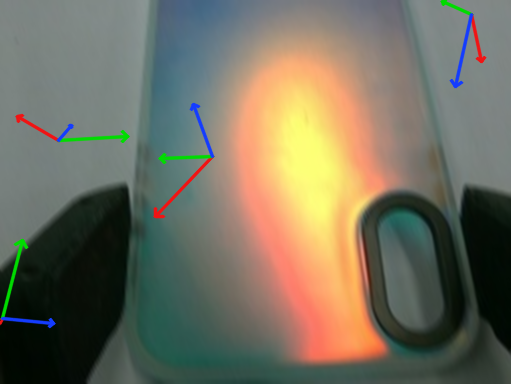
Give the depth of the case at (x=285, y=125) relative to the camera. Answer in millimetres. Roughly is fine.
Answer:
104
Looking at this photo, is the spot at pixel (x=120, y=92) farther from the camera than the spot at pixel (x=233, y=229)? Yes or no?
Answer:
Yes.
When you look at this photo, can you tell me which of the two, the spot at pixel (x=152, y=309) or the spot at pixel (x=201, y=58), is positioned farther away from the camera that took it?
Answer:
spot at pixel (x=201, y=58)
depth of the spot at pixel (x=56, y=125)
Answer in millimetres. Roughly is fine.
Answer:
120
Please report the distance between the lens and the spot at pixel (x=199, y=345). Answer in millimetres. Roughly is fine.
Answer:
87
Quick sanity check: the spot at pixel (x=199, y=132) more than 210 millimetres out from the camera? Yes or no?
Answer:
No.
